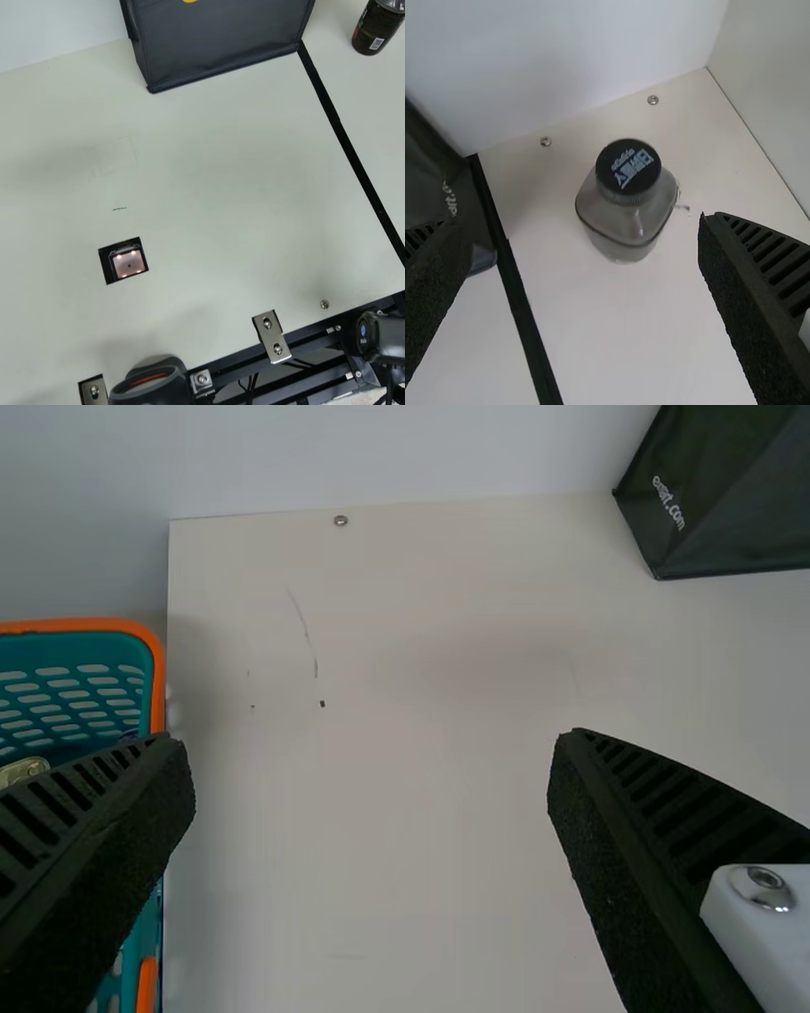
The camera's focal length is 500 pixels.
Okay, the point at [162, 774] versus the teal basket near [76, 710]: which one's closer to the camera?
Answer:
Looks like the point at [162, 774].
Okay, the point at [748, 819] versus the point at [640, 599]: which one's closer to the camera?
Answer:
Looks like the point at [748, 819].
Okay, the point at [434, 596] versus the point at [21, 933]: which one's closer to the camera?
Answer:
Looks like the point at [21, 933].
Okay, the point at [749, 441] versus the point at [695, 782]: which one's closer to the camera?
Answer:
Looks like the point at [695, 782].
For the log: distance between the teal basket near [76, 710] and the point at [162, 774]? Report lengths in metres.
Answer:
Somewhere around 0.456 m.
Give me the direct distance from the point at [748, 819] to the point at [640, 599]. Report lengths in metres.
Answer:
Estimated: 0.478 m.
